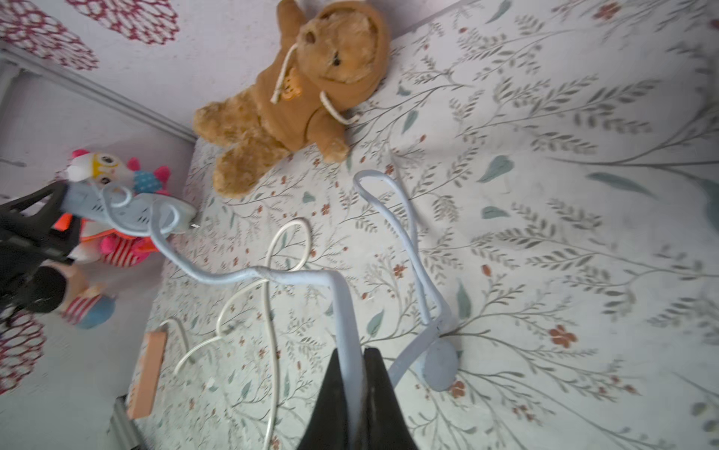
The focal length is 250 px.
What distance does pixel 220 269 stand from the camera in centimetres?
51.4

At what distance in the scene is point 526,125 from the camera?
0.23 meters

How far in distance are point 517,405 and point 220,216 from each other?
586 millimetres

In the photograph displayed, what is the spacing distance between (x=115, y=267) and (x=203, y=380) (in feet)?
1.58

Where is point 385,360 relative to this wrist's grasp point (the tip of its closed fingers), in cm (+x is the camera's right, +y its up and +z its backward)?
(3.0, -8.4, -16.4)

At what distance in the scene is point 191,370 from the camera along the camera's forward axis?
1.613ft

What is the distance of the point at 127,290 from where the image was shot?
71.7 centimetres

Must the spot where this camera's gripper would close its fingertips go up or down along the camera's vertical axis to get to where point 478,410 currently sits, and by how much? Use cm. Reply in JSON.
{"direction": "down", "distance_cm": 9.3}

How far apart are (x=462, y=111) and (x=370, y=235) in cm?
16.2

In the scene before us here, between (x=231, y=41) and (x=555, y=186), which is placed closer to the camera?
(x=555, y=186)

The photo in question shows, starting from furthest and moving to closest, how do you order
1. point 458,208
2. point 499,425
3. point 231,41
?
point 231,41
point 458,208
point 499,425

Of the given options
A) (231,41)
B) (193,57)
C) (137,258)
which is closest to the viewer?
(231,41)

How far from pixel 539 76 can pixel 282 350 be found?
0.42 meters

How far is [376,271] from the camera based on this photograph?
29.0 cm

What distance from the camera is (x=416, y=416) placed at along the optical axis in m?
0.23

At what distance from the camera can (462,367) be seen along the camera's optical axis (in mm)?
216

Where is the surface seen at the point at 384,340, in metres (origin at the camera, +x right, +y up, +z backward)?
(0.029, -0.118, -0.265)

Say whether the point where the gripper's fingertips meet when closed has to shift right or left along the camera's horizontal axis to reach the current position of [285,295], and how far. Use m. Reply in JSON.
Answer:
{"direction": "left", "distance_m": 0.107}

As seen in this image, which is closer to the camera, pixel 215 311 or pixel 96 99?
pixel 215 311

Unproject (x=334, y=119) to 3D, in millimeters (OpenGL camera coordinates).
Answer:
(-31, 130, -347)

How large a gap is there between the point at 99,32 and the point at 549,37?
74.4 centimetres

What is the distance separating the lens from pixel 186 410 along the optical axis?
1.542 ft

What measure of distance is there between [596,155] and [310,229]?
0.32 m

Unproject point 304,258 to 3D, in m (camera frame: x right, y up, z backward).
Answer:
(-0.074, -0.051, -0.361)

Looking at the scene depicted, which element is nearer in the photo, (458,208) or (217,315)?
(458,208)

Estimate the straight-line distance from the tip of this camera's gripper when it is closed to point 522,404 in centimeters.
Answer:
17.3

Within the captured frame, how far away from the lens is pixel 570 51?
0.22 meters
